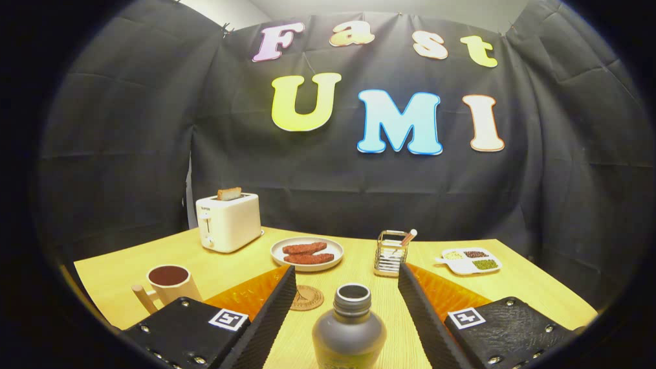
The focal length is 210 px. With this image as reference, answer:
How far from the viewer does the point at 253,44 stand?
97.9 centimetres

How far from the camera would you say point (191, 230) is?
705 millimetres

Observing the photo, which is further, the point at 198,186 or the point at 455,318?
the point at 198,186

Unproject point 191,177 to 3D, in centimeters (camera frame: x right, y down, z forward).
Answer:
(-84.4, -4.7, 110.7)

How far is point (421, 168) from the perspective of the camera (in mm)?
724

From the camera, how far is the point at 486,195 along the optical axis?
0.643 metres

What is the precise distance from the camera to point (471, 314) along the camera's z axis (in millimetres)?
58

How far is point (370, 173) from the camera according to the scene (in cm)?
78.2

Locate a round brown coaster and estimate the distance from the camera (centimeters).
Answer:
(309, 298), 35.8 centimeters

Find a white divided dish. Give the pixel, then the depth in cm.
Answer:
(470,261), 41.8 cm

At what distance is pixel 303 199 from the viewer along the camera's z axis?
0.868m

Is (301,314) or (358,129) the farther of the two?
(358,129)

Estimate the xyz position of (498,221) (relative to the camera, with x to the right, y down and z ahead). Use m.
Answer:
(0.666, 0.168, 0.624)

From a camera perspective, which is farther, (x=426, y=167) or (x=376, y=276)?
(x=426, y=167)

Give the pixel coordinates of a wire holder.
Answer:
(389, 253)

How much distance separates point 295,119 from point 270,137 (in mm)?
149

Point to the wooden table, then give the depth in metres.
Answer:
(510,279), 0.306 metres

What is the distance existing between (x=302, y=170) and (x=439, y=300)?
31.96 inches

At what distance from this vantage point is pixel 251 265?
0.495 m

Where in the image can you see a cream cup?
(170, 283)

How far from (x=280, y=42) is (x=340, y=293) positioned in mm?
1325

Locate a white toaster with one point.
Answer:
(228, 221)

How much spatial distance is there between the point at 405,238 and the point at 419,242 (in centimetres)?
27.1
